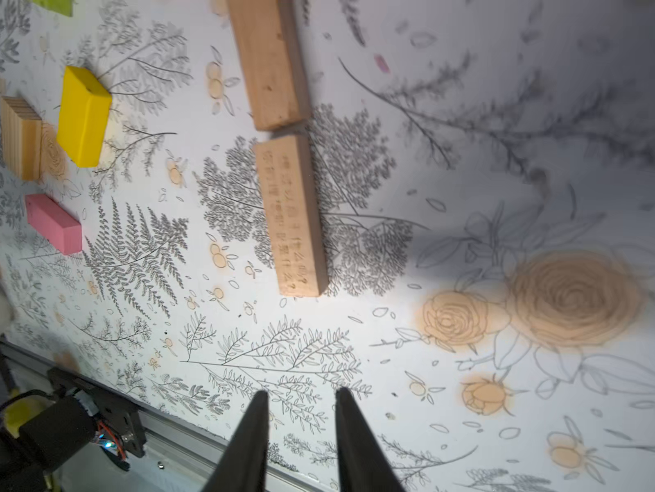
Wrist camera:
The camera is separated from the yellow block seen at (86, 99) by 182 mm.
Width-wise, the red block seen at (50, 221) comes in at 31 mm.
The breadth of the yellow block seen at (86, 99) is about 35 mm.
